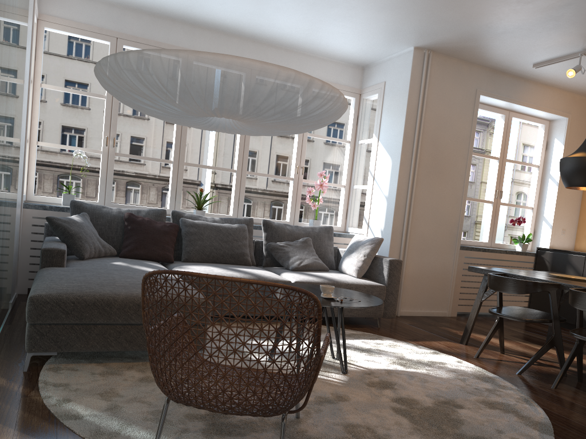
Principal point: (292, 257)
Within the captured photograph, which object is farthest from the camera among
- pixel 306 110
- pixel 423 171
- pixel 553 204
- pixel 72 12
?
pixel 553 204

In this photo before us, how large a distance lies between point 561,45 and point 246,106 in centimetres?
367

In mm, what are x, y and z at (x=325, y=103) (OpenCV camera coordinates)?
(176, -821, 2700)

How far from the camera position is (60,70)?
181 feet

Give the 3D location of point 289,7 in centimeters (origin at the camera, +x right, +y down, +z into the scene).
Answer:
(-3, -223, 452)

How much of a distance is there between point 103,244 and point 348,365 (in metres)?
2.26

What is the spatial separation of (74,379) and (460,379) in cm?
230

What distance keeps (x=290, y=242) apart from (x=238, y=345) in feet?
5.68

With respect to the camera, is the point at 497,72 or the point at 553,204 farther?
the point at 553,204

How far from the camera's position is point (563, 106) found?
6129 mm

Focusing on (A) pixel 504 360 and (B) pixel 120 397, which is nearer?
(B) pixel 120 397

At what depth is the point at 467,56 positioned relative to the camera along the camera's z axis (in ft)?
17.3

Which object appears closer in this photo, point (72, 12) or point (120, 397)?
point (120, 397)

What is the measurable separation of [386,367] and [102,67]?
8.08 ft

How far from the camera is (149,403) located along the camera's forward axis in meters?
2.34

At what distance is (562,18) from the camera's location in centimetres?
416

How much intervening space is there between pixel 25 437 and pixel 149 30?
4.26m

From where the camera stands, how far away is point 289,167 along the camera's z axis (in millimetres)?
54757

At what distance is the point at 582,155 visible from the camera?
155 inches

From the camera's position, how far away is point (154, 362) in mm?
1870

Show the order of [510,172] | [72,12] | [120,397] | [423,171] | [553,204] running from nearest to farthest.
[120,397] → [72,12] → [423,171] → [553,204] → [510,172]

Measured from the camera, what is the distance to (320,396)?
267 cm

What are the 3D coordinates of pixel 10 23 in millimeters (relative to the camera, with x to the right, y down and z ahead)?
(-1527, -1265, 2736)
